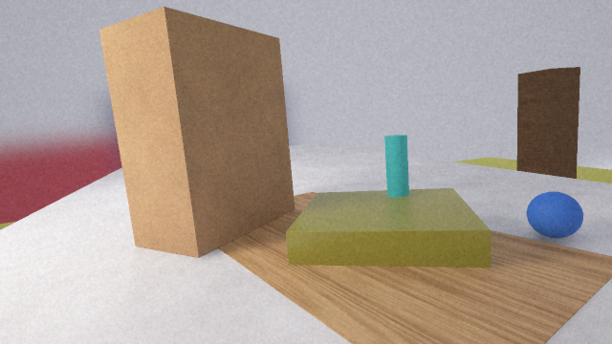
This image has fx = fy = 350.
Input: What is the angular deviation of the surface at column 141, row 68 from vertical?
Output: ~0°
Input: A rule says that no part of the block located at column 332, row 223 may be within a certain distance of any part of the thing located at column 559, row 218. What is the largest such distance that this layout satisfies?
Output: ~1.9 inches
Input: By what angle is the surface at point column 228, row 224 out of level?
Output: ~90°
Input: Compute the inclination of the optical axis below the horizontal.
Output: ~9°
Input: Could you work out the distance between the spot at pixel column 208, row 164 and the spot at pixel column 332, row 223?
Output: ~5.1 inches
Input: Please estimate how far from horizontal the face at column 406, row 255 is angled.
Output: ~90°
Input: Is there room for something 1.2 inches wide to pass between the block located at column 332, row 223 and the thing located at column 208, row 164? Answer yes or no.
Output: yes
